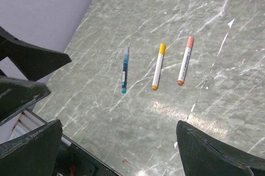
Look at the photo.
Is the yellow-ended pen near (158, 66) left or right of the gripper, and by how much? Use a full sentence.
The off-center distance of the yellow-ended pen near (158, 66) from the gripper centerline is 0.09 meters right.
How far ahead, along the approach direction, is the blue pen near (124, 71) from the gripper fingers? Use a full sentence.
Only counting the approach direction, the blue pen near (124, 71) is forward of the fingertip plane by 0.34 meters.
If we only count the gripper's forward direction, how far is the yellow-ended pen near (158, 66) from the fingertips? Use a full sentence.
The remaining forward travel before the fingers are even with the yellow-ended pen near (158, 66) is 0.31 meters.
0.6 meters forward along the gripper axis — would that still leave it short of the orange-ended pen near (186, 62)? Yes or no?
no
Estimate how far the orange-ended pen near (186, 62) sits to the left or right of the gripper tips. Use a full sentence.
The TCP must translate sideways to align with the orange-ended pen near (186, 62), by 0.14 meters right.
